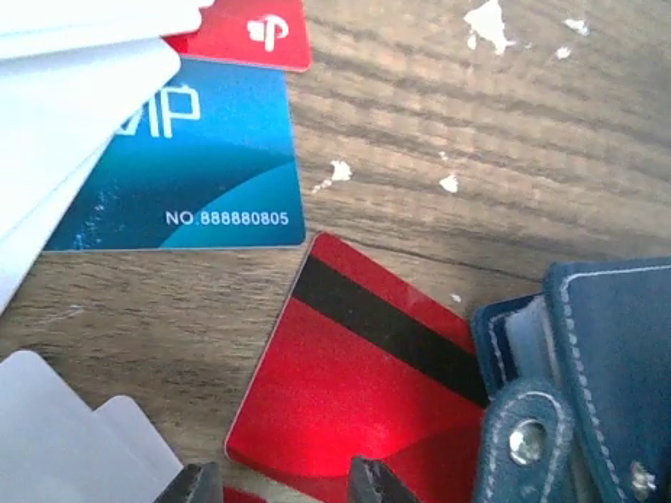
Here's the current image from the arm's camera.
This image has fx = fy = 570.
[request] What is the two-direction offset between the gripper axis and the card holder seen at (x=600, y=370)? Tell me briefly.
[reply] Shift 6.9cm right and 0.3cm up.
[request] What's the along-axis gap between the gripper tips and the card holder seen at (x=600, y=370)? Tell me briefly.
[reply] Approximately 3.3cm.
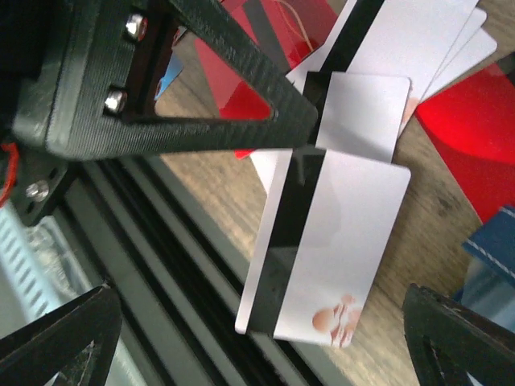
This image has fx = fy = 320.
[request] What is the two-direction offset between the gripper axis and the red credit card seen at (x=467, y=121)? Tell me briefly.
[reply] Shift 8.7cm right and 4.4cm up.
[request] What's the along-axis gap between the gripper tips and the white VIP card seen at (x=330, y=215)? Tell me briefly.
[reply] Approximately 4.2cm.
